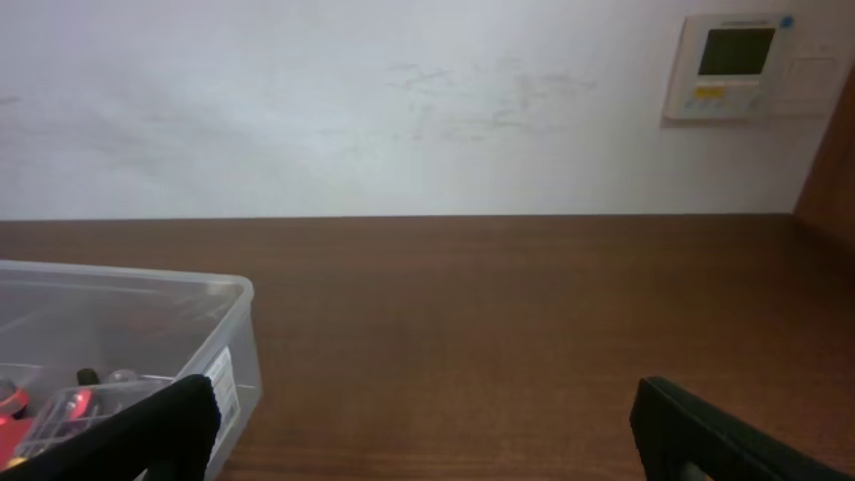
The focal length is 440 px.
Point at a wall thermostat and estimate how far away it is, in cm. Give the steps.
Position in the image: (731, 58)
Opposite edges: (675, 66), (780, 66)
Size in the image = 780 - 675 = 105 px
Real size ≈ 13.4 cm
Depth = focal length · real size / size in the image = 440 · 13.4 / 105 = 56.2 cm
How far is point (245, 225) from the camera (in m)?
0.616
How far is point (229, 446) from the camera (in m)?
0.291
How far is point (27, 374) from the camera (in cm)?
36.2
